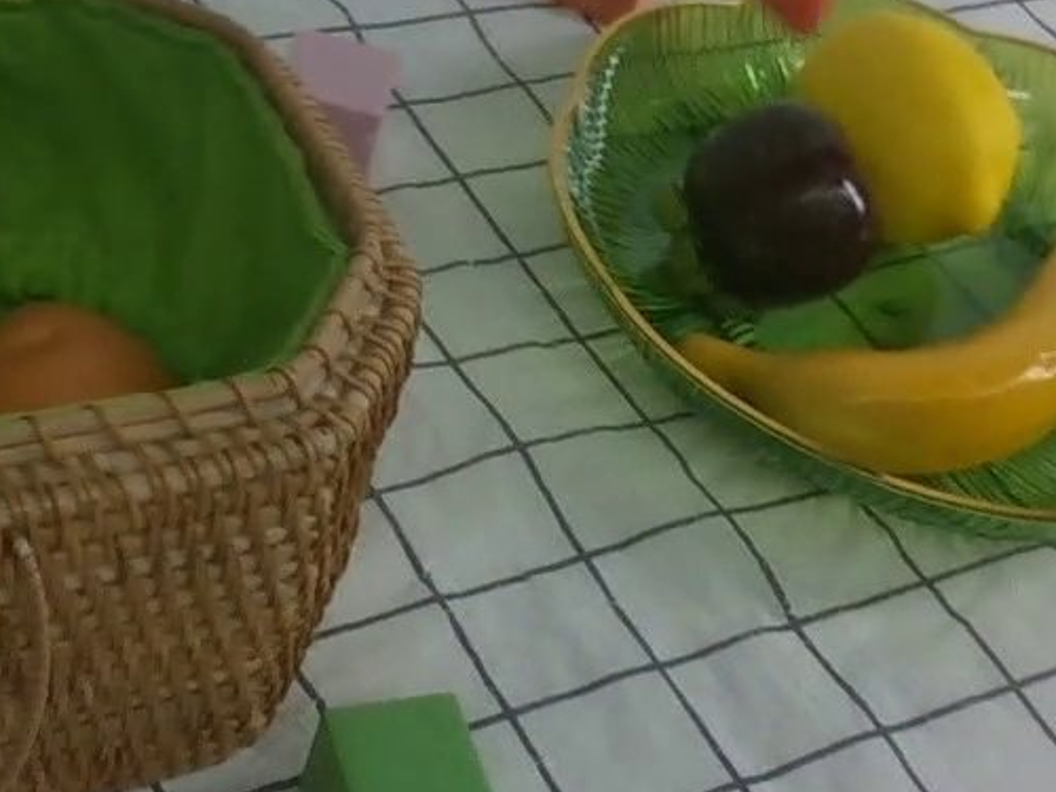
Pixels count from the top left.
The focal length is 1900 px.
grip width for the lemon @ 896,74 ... 2.0 in.
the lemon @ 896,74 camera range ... 23.8 in.
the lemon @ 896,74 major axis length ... 3.2 in.
